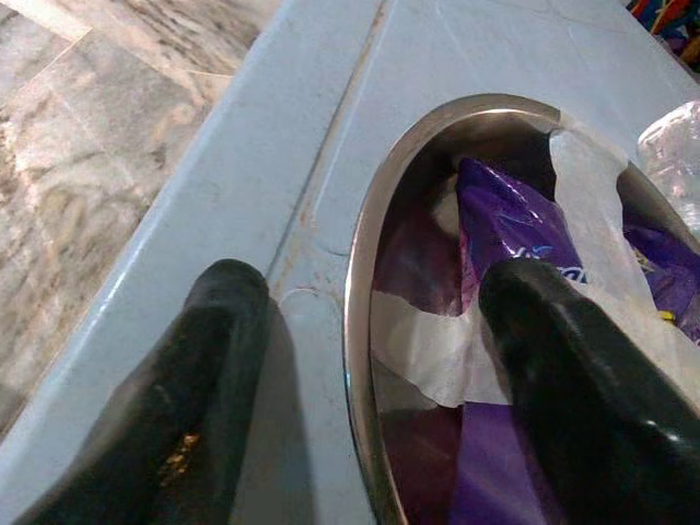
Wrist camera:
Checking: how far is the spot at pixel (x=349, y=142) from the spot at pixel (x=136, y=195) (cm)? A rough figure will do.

About 81 centimeters.

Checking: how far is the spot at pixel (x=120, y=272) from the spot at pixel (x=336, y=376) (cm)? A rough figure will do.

About 5 centimeters.

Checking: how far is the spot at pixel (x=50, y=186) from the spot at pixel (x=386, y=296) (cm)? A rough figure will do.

About 87 centimeters.

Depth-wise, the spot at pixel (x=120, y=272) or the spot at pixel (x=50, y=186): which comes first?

The spot at pixel (x=120, y=272).

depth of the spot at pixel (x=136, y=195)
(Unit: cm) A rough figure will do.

About 84 centimeters.

